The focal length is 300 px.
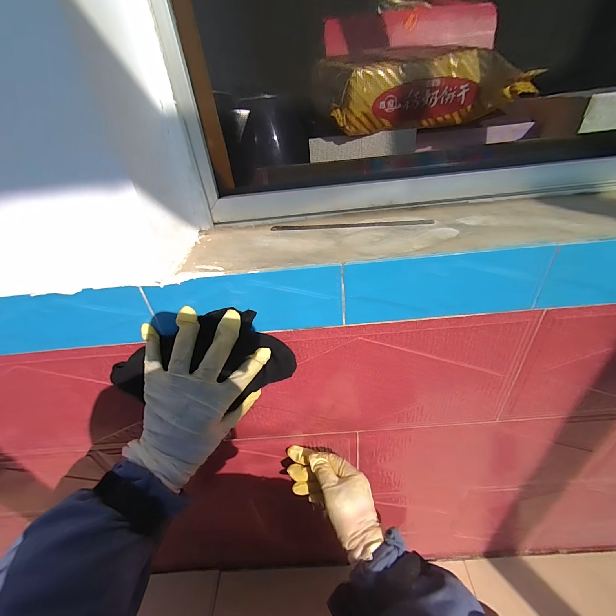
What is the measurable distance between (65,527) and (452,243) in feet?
1.345

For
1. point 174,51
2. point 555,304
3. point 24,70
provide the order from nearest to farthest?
point 174,51 → point 555,304 → point 24,70

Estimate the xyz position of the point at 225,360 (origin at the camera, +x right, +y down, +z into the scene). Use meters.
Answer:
(-0.085, 0.054, 0.309)

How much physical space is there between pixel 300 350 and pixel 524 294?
0.789 feet

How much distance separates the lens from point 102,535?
0.243 meters

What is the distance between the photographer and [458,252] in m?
0.281

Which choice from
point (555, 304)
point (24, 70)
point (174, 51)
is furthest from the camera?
point (24, 70)

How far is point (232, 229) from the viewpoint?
1.219 ft

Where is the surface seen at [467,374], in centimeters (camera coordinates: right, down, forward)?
(19.6, 8.2, 37.1)

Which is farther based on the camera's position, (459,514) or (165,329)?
(459,514)

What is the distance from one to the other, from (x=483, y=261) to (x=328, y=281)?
14.6 cm

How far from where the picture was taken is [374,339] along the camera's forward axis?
13.25 inches

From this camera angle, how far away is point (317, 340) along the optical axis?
1.106 feet

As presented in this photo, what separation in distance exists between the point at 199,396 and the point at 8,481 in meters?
1.148

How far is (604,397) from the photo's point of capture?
0.399 m

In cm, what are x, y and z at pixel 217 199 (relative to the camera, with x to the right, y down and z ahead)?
(-10.6, -12.8, 35.5)

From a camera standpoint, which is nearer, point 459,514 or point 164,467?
point 164,467

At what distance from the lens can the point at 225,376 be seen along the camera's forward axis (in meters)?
0.319

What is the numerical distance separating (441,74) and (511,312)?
1.271ft

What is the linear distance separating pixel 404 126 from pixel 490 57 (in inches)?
6.26

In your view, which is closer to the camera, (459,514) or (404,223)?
(404,223)

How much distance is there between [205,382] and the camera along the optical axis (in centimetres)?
30.1

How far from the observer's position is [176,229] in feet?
1.057
